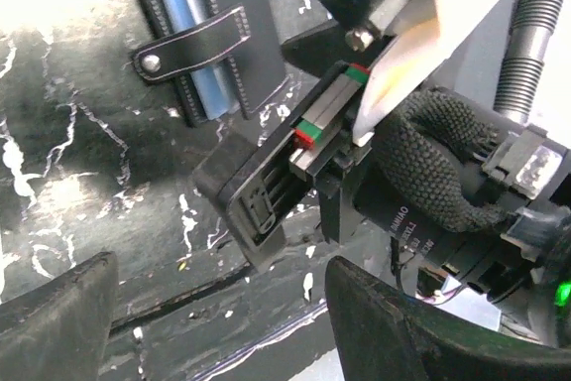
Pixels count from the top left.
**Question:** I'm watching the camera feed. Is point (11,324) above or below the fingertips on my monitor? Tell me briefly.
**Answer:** Point (11,324) appears below the fingertips in the photo.

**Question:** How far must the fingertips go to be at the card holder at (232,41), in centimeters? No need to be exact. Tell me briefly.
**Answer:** 16 cm.

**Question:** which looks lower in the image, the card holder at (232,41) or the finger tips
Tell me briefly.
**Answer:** The finger tips are lower in the image.

